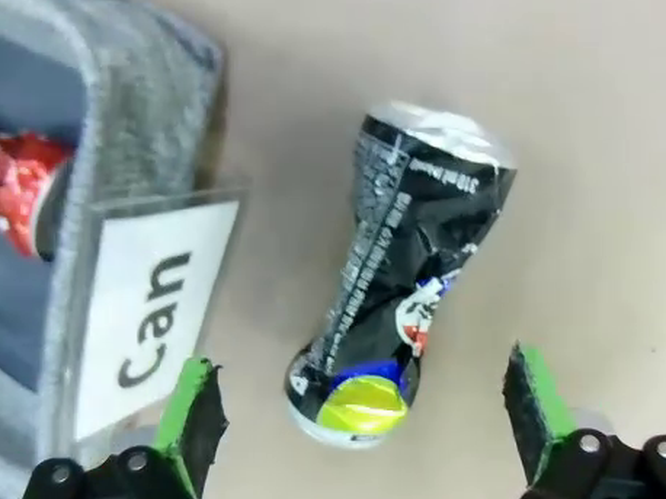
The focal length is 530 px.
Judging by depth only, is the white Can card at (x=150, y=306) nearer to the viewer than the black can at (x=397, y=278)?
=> No.
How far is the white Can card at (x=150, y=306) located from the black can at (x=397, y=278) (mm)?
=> Straight line: 103 mm.
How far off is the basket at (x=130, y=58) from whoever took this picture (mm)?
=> 146 mm.
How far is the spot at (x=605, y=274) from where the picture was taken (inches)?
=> Depth: 8.4 in.
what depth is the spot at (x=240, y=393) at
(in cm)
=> It's 26.8 cm away.
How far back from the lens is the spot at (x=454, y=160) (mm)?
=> 153 mm or so.
